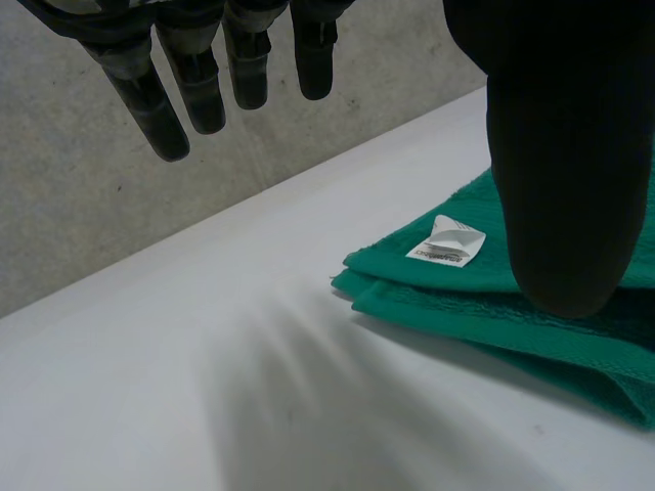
1. Pixel column 101, row 140 from pixel column 143, row 269, distance? I need it in centimetres. Reply in plain English.
I get 20.1 cm.
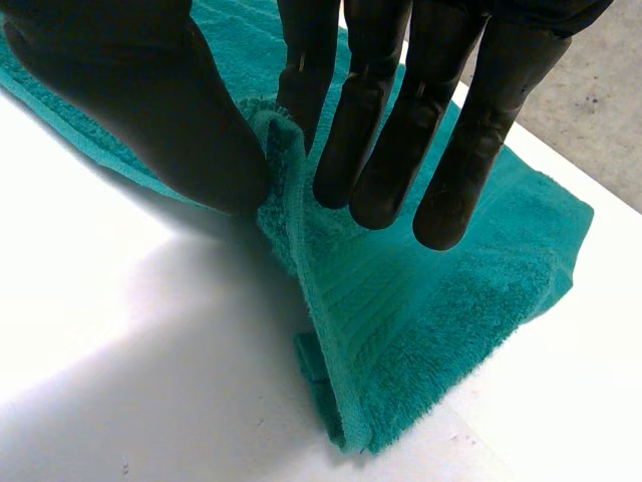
2. Pixel column 575, row 169 from pixel column 578, row 118, distance? I need it in centimetres. Reply in plain English.
I get 6.9 cm.
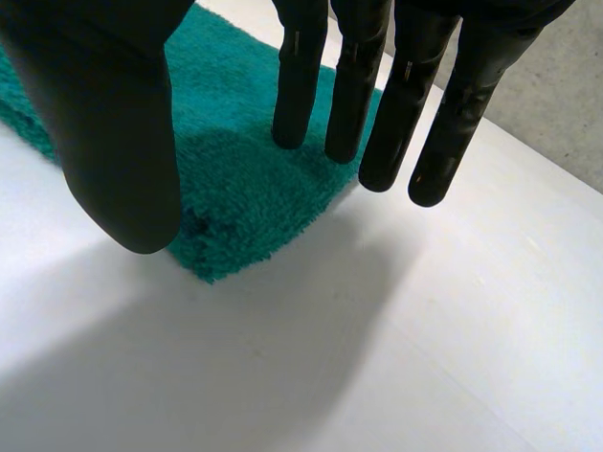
3. Pixel column 492, row 164 from pixel column 538, row 134, distance? I need it in centimetres. Reply in plain English.
I get 16.2 cm.
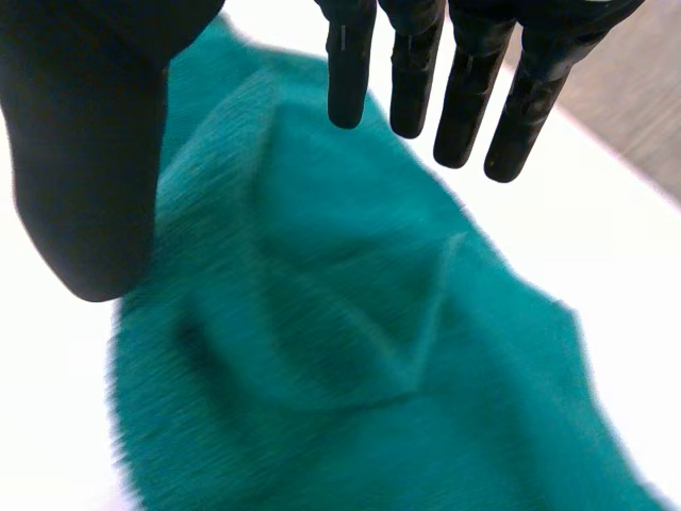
4. Pixel column 679, row 393 from pixel column 628, row 225, distance? I need it in centimetres. Reply in plain English.
I get 20.8 cm.
